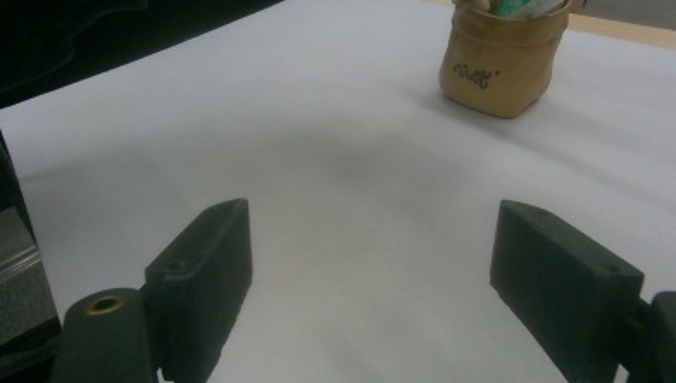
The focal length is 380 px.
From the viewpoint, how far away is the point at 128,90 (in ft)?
1.37

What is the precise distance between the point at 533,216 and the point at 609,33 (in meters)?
0.46

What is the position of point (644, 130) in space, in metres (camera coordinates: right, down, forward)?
(0.218, -0.044, 0.266)

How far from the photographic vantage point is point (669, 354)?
54mm

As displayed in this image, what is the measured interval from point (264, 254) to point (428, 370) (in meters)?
0.11

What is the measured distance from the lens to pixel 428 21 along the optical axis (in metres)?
0.45

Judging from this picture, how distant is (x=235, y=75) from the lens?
1.348 ft

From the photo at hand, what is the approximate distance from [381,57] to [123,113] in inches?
10.76

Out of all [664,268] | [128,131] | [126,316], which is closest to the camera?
[126,316]

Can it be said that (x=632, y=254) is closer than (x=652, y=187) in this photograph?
Yes

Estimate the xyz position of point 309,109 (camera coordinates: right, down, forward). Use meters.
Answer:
(-0.026, -0.074, 0.342)

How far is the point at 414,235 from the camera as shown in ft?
0.74

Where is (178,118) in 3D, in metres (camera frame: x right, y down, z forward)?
(-0.153, -0.070, 0.361)

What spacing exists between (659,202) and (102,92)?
0.51 metres

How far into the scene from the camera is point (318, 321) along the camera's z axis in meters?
0.19

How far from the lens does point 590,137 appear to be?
26.7cm

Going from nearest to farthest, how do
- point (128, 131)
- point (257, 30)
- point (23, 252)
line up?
1. point (128, 131)
2. point (257, 30)
3. point (23, 252)

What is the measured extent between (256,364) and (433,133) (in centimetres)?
20.7

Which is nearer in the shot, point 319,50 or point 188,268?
point 188,268

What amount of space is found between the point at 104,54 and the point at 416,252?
0.48 meters

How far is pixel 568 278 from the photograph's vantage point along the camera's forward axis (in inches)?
2.91

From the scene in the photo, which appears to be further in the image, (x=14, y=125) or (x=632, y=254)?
(x=14, y=125)

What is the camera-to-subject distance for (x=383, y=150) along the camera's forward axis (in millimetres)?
285
